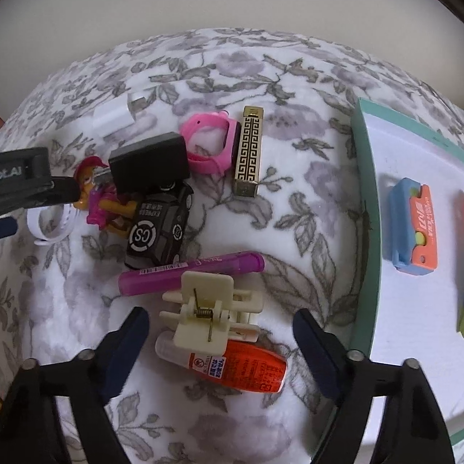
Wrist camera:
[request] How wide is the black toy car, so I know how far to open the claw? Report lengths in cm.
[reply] 3.5 centimetres
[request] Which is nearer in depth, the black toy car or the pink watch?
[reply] The black toy car
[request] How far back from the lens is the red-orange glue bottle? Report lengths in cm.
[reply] 10.4 centimetres
